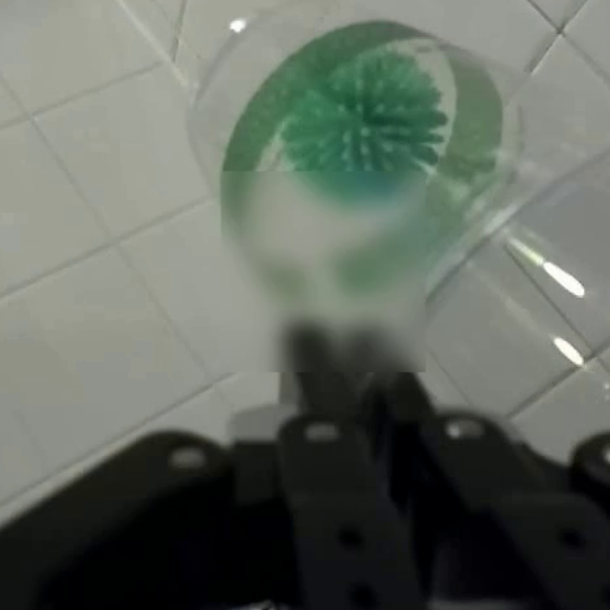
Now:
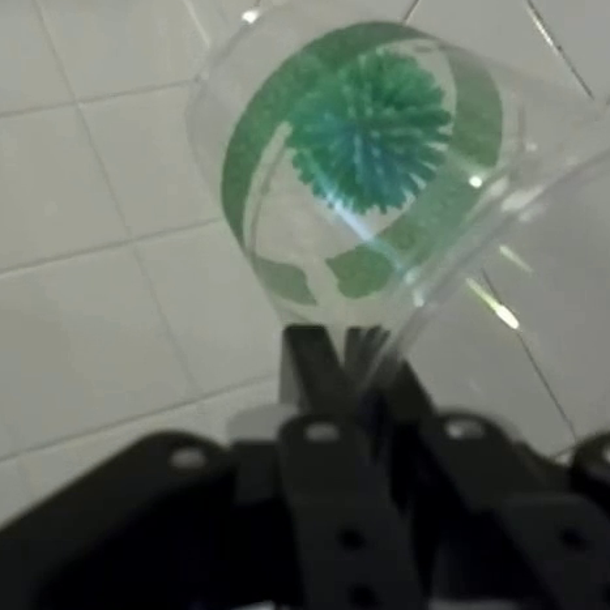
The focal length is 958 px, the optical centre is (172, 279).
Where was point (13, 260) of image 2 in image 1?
[3, 285]
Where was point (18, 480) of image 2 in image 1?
hidden
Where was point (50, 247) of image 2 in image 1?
[36, 265]
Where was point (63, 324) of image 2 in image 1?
[66, 338]
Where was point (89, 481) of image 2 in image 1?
on the gripper
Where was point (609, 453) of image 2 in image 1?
on the gripper
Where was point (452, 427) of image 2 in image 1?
on the gripper
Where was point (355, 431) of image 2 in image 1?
on the gripper
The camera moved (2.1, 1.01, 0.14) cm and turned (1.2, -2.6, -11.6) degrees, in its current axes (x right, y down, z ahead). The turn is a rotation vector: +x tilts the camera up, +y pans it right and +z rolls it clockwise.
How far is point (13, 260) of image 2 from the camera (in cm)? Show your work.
In image 1: (3, 285)
Lens distortion: small
Corrected for the turn = (3, 285) rotated by (-1.2, 2.6, 11.6) degrees = (47, 275)
Parallax in x = 47 - 13 = 34 px
Pixels from centre = 47 - 172 = -125 px
Depth = (focal length * move right - pixels from centre * move ahead) / parallax = (958 * 2.1 - (-125) * 0.14) / 34 = (2011.8 - (-17.5)) / 34 = 2029.3 / 34 = 59.7 cm
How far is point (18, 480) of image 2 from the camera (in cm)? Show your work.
In image 1: hidden, so can't triangulate
Estimated depth ≈ 53.4 cm
